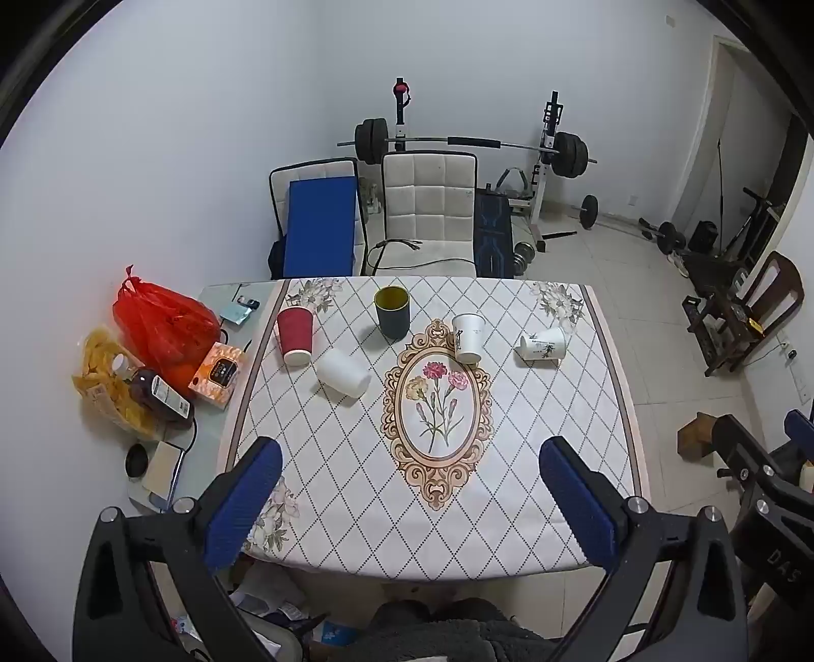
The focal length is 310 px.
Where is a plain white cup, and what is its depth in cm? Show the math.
Location: (344, 373)
Edges: (318, 359), (368, 386)
Span in the image = √((368 − 318)² + (386 − 359)²) = 57 px
True span ≈ 10.9 cm
Distance from the camera = focal length × true span ÷ span in the image = 310 × 10.9 ÷ 57 = 59.3 cm
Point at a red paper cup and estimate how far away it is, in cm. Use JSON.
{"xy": [295, 336], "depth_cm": 62.7}
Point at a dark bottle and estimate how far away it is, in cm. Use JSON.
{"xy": [157, 395], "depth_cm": 46.8}
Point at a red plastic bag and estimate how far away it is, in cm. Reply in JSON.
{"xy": [163, 321], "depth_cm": 54.2}
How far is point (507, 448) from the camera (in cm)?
53.6
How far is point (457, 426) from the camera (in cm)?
56.7
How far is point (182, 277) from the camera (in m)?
0.735
